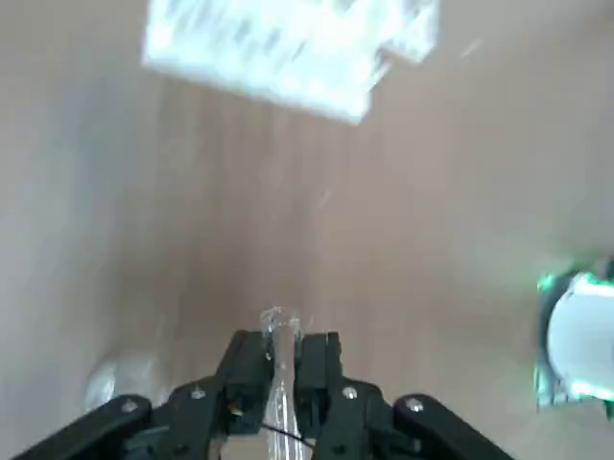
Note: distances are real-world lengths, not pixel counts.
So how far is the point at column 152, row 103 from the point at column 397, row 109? 26.4 cm or so.
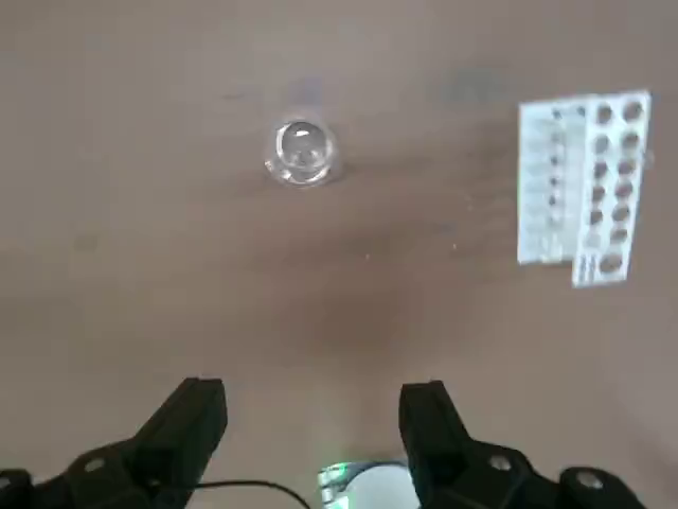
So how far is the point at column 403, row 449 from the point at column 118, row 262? 55.9 cm or so.
